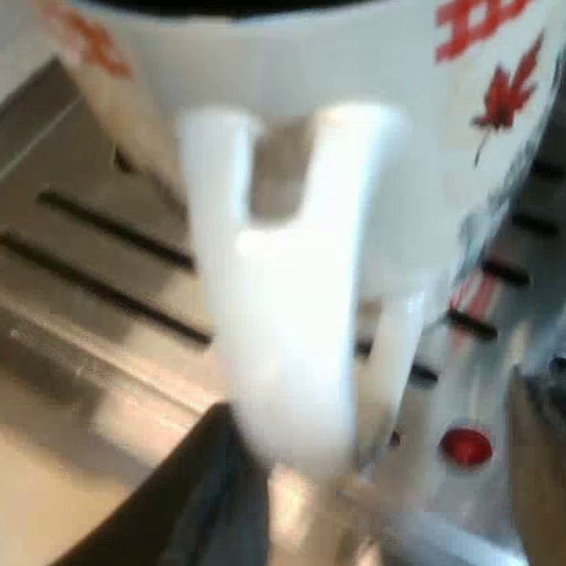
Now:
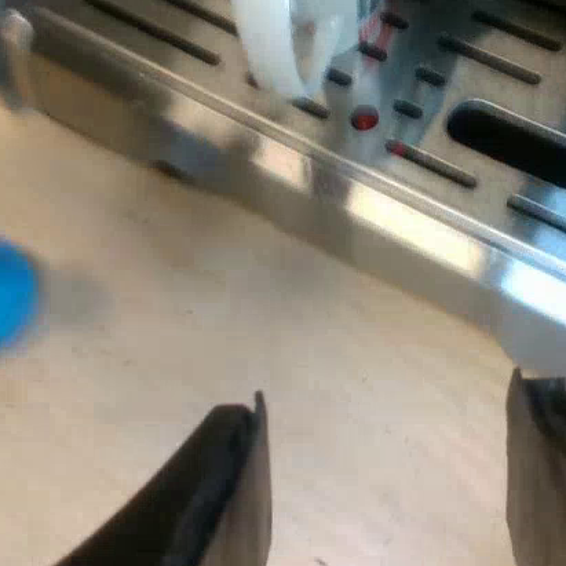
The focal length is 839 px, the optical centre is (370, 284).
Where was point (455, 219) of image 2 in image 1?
out of view
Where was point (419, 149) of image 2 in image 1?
out of view
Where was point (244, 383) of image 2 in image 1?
out of view
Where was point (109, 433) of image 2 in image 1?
out of view
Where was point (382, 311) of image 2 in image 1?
out of view
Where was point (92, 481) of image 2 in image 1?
out of view
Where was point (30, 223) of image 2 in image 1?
out of view
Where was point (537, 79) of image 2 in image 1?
out of view
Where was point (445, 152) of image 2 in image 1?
out of view
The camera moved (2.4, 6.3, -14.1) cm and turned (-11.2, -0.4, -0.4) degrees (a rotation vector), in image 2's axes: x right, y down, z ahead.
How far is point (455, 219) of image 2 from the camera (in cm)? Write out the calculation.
In image 1: out of view, so can't triangulate
Depth ≈ 30.3 cm
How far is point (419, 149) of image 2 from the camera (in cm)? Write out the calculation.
In image 1: out of view, so can't triangulate
Depth ≈ 31.6 cm
